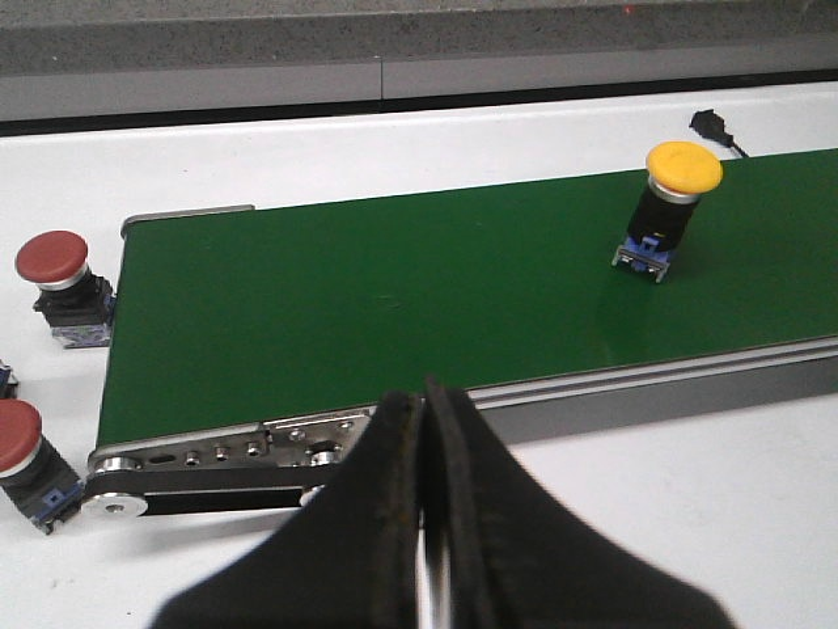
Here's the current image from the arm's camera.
- which way would the red button near (54,256) have to go, left or right, to be in the middle of the frame horizontally?
= right
- If you use the yellow button near (682,167) as a reference, is the red button near (54,256) on the left or the right in the photo?
= left
- Quick check: is the yellow button near (682,167) too wide for fingers that open to 2.3 cm? Return a boolean.
= True
